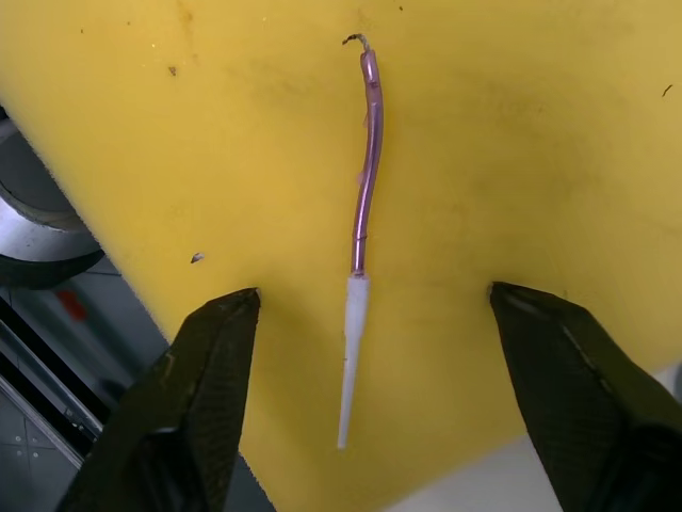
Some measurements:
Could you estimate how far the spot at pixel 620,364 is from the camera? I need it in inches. 2.6 inches from the camera.
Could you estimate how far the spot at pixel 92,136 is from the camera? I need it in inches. 3.9 inches from the camera.
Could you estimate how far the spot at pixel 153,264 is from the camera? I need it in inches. 4.1 inches from the camera.
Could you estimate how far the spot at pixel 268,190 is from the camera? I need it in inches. 3.9 inches from the camera.
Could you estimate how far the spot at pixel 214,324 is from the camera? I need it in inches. 3.2 inches from the camera.
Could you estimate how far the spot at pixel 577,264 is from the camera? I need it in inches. 3.9 inches from the camera.
